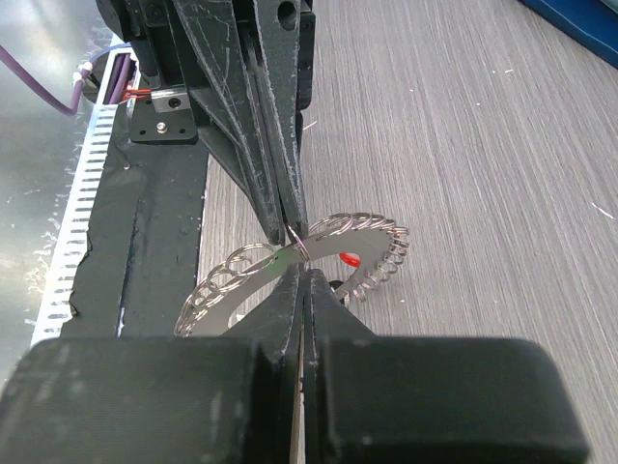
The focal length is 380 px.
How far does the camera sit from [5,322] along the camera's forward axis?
0.995 ft

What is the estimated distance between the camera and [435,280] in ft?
1.047

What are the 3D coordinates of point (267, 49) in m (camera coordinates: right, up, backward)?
(-0.015, 0.064, -0.132)

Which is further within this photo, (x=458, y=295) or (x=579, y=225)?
(x=579, y=225)

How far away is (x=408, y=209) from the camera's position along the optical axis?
34.9cm

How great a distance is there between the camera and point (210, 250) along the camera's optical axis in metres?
0.330

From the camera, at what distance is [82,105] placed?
0.401m

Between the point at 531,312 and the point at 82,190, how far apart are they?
41.3 centimetres

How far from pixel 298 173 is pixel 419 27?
1.341 ft

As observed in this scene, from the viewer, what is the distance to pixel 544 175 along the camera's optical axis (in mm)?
365

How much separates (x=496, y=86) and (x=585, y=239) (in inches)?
7.44

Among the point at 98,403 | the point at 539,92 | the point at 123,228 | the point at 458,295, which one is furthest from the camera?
the point at 539,92

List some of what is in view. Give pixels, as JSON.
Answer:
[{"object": "keyring", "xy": [291, 259]}, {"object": "red tag", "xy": [350, 259]}]

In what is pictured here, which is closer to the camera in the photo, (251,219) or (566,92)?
(251,219)

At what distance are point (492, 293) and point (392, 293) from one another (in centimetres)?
8.4

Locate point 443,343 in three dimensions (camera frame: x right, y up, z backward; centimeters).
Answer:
(1.2, -1.0, -3.4)

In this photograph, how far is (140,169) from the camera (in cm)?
36.4

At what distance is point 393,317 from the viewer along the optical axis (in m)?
0.306
